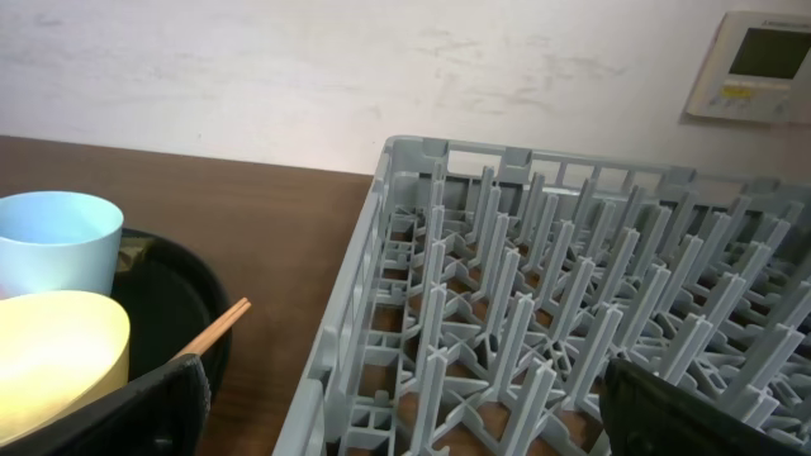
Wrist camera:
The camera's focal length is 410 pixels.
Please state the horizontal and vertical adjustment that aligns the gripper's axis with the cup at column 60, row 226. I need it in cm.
left: 25.7, down: 5.5

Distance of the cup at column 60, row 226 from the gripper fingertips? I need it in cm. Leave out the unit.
33.3

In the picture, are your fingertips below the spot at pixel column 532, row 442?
no

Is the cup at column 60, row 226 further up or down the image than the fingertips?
up

